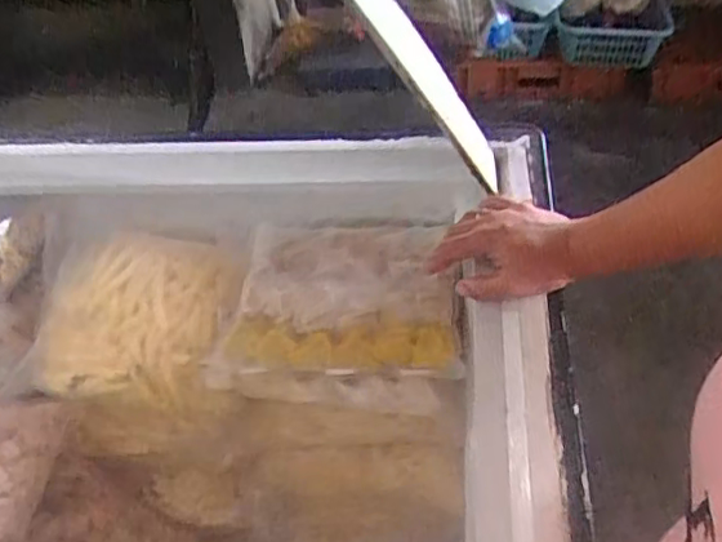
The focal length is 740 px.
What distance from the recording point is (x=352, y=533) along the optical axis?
0.86 m

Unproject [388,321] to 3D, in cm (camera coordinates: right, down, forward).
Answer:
(2.6, 4.7, 67.5)

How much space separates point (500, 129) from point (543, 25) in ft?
1.13

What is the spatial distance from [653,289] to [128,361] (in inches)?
19.21

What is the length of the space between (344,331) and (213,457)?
24.9cm

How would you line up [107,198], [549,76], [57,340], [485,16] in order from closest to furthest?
1. [57,340]
2. [107,198]
3. [485,16]
4. [549,76]

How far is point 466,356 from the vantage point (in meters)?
0.65

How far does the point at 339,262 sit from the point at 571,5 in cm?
171.1

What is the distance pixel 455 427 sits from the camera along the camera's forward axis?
0.68 meters

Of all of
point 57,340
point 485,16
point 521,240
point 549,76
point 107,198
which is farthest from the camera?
point 549,76

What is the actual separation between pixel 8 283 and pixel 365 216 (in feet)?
1.23

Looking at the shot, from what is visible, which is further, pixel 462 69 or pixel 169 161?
pixel 462 69

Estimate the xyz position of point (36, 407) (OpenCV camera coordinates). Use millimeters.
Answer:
(-321, 135, 735)

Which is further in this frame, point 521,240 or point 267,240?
point 267,240

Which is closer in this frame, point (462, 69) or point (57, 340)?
point (57, 340)

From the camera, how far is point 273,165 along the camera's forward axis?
2.582 feet

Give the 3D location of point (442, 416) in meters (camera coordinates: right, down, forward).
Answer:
(0.076, 0.134, 0.678)

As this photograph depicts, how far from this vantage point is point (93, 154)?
80.6 centimetres

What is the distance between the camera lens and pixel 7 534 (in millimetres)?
663

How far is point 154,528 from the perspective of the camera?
0.82 metres

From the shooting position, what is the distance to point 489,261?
622 mm

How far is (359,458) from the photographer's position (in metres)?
0.77

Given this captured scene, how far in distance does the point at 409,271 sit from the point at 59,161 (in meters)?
0.41
